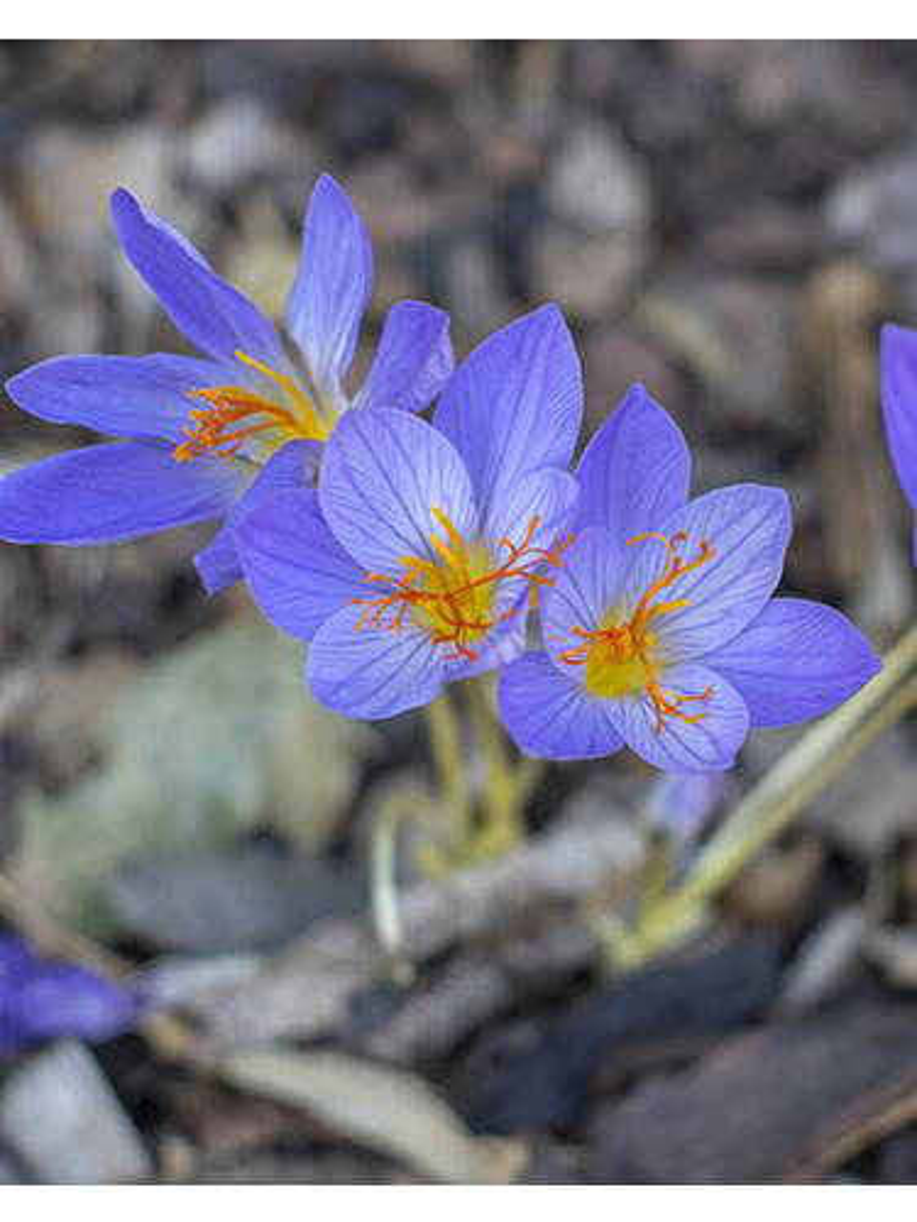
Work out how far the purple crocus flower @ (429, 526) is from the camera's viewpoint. From where the picture was taken, the purple crocus flower @ (429, 526) is about 26.1 cm away.
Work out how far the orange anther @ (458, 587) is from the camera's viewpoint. From where the picture was taken, the orange anther @ (458, 587) is about 26.4 cm away.
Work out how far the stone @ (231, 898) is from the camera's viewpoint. From where the picture was taken, the stone @ (231, 898) is about 37.1 cm away.
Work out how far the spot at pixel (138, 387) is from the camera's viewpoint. From where the picture was taken, the spot at pixel (138, 387) is about 26.9 cm away.
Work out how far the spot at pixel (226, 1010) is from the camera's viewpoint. From where the picture was taken, the spot at pixel (226, 1010) is about 34.7 cm away.
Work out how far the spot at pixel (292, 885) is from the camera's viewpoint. From where the picture was taken, the spot at pixel (292, 885) is about 37.6 cm away.
